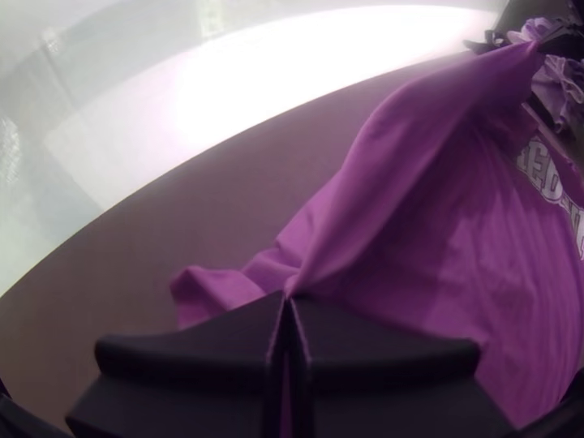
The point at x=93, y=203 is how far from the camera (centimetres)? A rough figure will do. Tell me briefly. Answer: Its depth is about 32 cm.
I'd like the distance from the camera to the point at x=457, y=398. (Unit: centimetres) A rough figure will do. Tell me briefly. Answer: 3 cm or so.
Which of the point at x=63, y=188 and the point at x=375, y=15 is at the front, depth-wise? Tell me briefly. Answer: The point at x=63, y=188, by the look of it.
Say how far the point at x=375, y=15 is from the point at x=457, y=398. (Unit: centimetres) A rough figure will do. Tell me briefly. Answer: Just about 51 cm.
